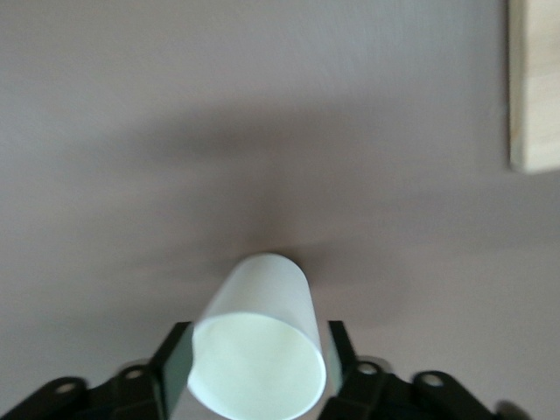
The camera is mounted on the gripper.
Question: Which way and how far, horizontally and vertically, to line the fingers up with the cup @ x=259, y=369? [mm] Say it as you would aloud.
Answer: Two millimetres left, thirty-four millimetres down.

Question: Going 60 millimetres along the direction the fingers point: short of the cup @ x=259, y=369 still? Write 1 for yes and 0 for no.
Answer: 0

